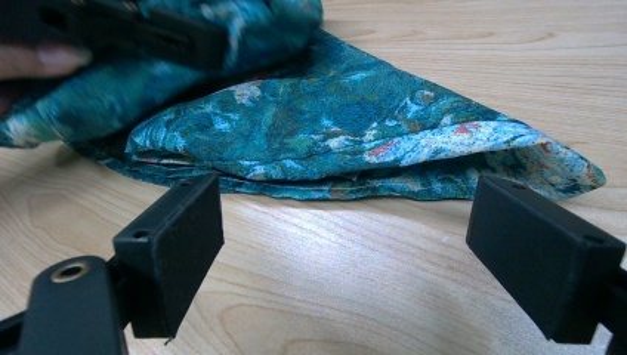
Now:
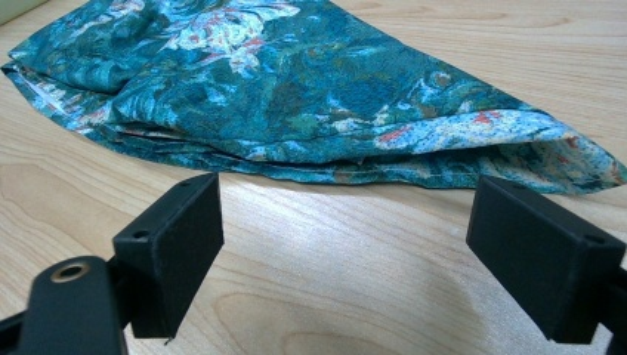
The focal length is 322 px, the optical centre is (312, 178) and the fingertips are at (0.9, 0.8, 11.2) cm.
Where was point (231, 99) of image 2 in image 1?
[235, 126]
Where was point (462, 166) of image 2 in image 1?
[450, 178]
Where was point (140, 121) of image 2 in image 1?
[153, 149]
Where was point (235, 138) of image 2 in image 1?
[237, 159]
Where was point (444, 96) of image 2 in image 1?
[427, 112]
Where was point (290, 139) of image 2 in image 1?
[287, 158]
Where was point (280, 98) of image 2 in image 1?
[279, 122]
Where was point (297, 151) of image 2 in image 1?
[294, 169]
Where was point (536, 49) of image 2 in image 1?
[521, 63]
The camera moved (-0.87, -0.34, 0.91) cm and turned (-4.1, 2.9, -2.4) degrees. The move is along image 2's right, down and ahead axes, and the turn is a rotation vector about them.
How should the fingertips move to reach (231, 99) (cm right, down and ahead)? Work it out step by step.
Match in image 1: (235, 126)
Lens distortion: small
With the camera's turn undone = (235, 126) rotated by (4.1, -2.9, 2.4) degrees = (219, 98)
Shift in x = 219 - 231 = -12 px
Pixels from centre = 219 - 312 = -93 px
Depth = (focal length * move right - pixels from centre * move ahead) / shift = (322 * (-0.87) - (-93) * 0.91) / (-12) = (-280.14 - (-84.63)) / (-12) = -195.51 / (-12) = 16.3 cm
Right of the camera = (x - centre x) * depth / focal length = (231 - 312) * 16.3 / 322 = -4.1 cm
Down from the camera = (y - centre y) * depth / focal length = (99 - 178) * 16.3 / 322 = -4.0 cm
From the fingertips = (right, down, depth) - fingertips = (-4.1, -4.0, 16.3) - (0.9, 0.8, 11.2) = (-5.0, -4.8, 5.1) cm
Would closing now pinch that exact spot? no
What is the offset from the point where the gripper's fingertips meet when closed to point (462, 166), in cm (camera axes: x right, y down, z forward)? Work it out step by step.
Match in image 1: (450, 178)
Lens distortion: small
With the camera's turn undone = (450, 178) rotated by (4.1, -2.9, 2.4) degrees = (432, 160)
Shift in x = 432 - 462 = -30 px
Pixels from centre = 432 - 312 = 120 px
Depth = (focal length * move right - pixels from centre * move ahead) / shift = (322 * (-0.87) - 120 * 0.91) / (-30) = (-280.14 - 109.2) / (-30) = -389.34 / (-30) = 13.0 cm
Right of the camera = (x - centre x) * depth / focal length = (462 - 312) * 13.0 / 322 = 6.1 cm
Down from the camera = (y - centre y) * depth / focal length = (166 - 178) * 13.0 / 322 = -0.5 cm
From the fingertips = (right, down, depth) - fingertips = (6.1, -0.5, 13.0) - (0.9, 0.8, 11.2) = (5.2, -1.3, 1.8) cm
Would closing now pinch that exact spot? no
